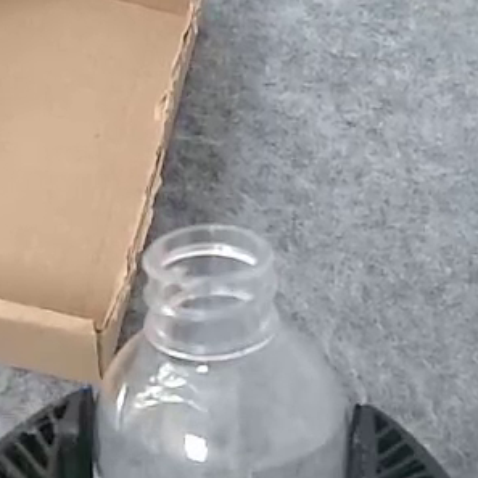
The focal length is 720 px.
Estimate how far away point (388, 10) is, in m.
0.323
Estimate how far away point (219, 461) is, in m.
0.129
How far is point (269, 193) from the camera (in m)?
0.282
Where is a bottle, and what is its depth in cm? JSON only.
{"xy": [221, 406], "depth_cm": 13.3}
